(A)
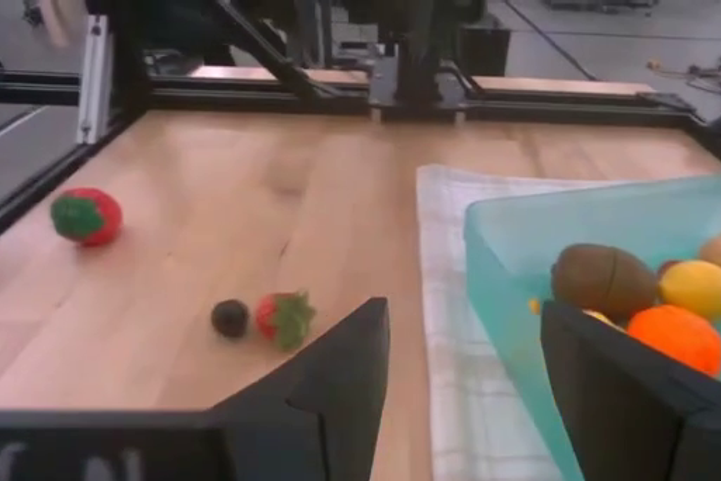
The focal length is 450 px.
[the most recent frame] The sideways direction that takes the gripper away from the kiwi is left.
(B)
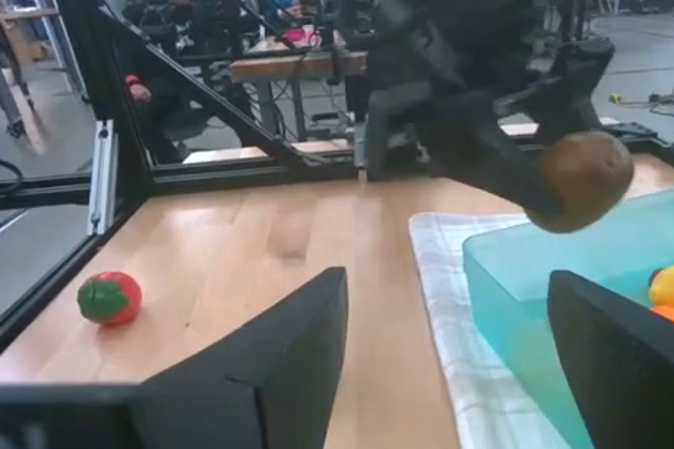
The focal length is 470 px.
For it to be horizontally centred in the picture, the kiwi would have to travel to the left.
